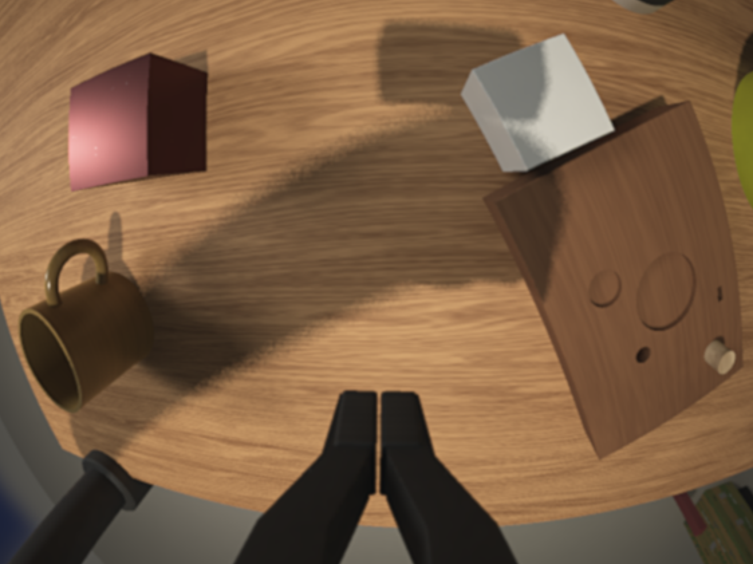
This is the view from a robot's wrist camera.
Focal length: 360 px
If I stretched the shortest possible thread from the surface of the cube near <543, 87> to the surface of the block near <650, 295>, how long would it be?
5 mm
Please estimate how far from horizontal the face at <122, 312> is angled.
90°
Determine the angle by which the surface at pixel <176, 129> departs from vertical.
0°
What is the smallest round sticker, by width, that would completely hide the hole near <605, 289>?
20 mm
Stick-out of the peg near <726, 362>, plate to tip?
15 mm
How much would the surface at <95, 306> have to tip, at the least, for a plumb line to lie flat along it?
0°
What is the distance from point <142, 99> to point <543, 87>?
176 mm
